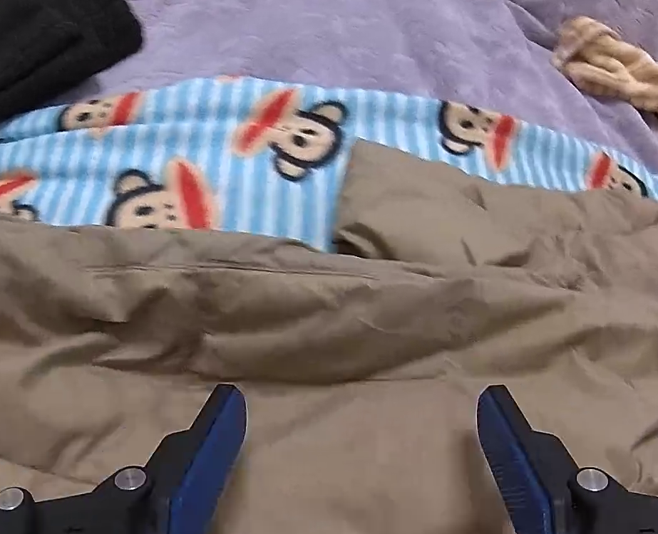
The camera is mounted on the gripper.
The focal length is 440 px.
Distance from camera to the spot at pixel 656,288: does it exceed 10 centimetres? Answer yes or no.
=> Yes.
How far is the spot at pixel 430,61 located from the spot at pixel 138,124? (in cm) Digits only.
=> 26.9
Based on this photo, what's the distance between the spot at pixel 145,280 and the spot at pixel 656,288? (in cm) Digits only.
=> 25.9
